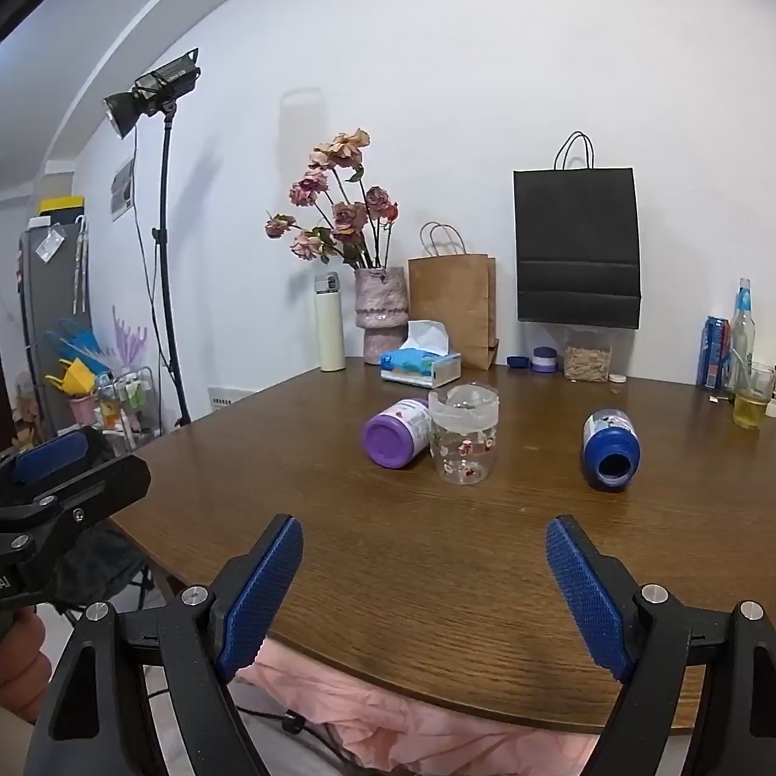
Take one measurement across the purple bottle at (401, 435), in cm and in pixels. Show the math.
Actual size ~ 6.0 cm
Endpoints: (386, 409), (414, 456)
Apparent size = sqrt((414 - 386)**2 + (456 - 409)**2) = 55 px
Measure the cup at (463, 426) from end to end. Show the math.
Actual size ~ 10.8 cm
Endpoints: (463, 384), (463, 484)
Apparent size = 484 - 384 = 100 px
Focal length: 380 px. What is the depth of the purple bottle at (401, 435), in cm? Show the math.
Depth = focal length * actual size / apparent size = 380 * 6.0 / 55 = 41.5 cm
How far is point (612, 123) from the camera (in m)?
0.581
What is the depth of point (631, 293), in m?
0.610
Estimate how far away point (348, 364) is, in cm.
94.8
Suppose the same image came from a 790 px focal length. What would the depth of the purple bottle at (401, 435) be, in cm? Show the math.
Depth = focal length * actual size / apparent size = 790 * 6.0 / 55 = 86.2 cm
